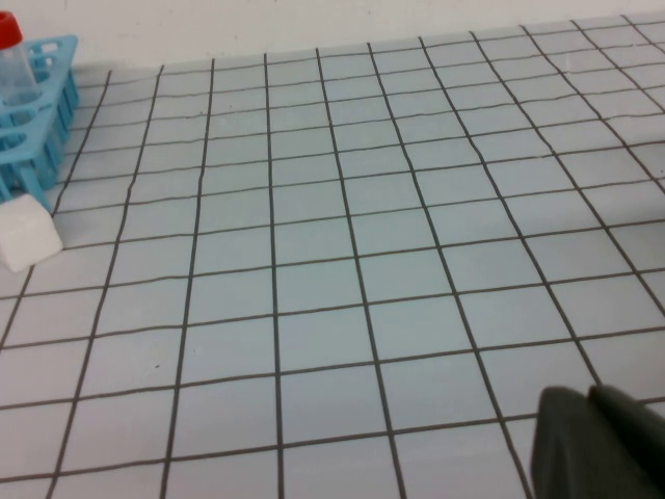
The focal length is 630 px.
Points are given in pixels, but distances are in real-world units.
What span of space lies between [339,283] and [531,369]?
0.369 feet

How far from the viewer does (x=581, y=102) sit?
19.54 inches

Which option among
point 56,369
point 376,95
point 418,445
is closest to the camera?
point 418,445

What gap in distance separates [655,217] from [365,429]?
0.23 m

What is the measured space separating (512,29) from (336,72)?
0.601ft

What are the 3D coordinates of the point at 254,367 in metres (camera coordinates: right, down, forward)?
(-0.035, 0.055, 0.316)

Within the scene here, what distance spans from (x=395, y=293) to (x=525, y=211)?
11.1 centimetres

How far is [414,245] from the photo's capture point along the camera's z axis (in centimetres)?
38.0

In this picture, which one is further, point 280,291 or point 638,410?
point 280,291

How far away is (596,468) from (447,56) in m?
0.54

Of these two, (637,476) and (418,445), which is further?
(418,445)

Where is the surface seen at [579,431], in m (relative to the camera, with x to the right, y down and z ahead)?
(0.038, 0.026, 0.094)

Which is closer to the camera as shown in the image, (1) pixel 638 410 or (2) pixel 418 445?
(1) pixel 638 410

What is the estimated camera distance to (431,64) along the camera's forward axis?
1.836 feet

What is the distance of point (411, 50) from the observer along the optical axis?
1.915 ft

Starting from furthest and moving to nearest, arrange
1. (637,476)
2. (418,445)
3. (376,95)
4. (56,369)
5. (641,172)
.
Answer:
(376,95)
(641,172)
(56,369)
(418,445)
(637,476)

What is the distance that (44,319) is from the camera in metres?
0.35

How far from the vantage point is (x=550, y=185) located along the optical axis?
417 millimetres

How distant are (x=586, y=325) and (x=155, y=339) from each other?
22.4cm

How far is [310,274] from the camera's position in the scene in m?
0.36

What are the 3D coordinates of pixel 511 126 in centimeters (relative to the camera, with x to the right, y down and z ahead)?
(14.1, -9.9, 47.5)

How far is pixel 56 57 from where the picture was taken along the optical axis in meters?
0.50

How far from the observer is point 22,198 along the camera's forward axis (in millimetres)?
387
